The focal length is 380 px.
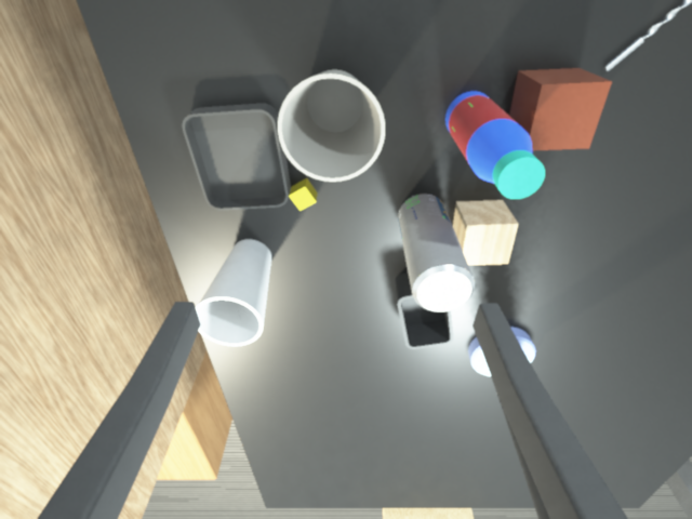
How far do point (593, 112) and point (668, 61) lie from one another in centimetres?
10.3

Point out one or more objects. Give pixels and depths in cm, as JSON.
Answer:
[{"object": "cube", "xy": [559, 106], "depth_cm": 31.2}, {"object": "bottle", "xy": [494, 145], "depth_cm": 27.1}, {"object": "tray", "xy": [238, 156], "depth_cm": 39.3}, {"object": "can", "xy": [434, 255], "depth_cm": 32.6}, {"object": "cup", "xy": [331, 127], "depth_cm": 37.3}, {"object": "block", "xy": [303, 194], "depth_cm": 39.8}]

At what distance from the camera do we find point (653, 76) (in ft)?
1.138

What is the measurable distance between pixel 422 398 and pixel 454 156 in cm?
42.3

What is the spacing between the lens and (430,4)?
1.039 ft

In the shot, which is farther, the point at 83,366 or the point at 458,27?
the point at 83,366

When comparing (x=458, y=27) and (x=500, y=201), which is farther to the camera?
(x=500, y=201)

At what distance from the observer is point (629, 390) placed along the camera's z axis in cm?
62.7

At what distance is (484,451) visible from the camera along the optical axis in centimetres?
74.8

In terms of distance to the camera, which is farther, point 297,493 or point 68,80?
point 297,493

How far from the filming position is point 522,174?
25.4cm

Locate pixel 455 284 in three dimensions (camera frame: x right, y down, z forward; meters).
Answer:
(0.092, 0.021, 0.321)

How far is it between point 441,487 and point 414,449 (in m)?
0.179

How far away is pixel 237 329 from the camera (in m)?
0.414

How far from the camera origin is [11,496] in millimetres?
579

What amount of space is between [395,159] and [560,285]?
282 millimetres

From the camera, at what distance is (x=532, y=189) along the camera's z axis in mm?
261

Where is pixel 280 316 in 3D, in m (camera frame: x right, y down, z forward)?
(-0.091, 0.079, 0.534)
